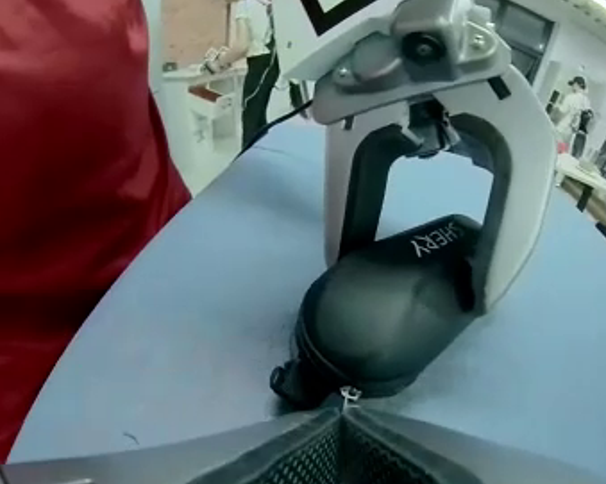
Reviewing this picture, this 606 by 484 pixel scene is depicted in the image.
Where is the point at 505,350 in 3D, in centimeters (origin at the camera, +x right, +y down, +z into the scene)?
(14.4, 7.6, 15.0)

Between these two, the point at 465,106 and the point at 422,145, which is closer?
the point at 465,106

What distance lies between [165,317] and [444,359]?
0.595 ft

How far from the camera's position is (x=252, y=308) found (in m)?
0.173

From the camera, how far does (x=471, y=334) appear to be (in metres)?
0.162

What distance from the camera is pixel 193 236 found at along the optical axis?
0.753ft

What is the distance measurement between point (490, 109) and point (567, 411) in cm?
19.8

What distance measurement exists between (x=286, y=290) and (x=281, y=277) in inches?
0.51

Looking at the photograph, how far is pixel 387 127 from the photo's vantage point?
0.127 m

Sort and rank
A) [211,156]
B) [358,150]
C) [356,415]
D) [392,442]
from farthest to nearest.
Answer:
[211,156]
[358,150]
[356,415]
[392,442]

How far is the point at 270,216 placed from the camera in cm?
25.9

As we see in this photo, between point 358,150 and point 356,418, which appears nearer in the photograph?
point 356,418

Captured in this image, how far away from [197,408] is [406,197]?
12.30 inches

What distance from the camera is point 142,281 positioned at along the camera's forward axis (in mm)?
185

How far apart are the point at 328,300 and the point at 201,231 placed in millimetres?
161

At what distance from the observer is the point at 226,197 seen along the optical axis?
0.285 meters

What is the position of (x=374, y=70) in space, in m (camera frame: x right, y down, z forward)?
(0.030, -0.080, 0.113)

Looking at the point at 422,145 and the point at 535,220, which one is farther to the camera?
the point at 422,145

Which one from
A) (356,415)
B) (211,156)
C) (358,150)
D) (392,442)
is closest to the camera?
(392,442)

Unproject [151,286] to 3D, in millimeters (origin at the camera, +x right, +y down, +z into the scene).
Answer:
(-109, 29, 182)

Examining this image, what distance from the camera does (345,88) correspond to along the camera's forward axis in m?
0.130

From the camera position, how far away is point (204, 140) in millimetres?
2550

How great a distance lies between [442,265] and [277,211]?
7.03 inches
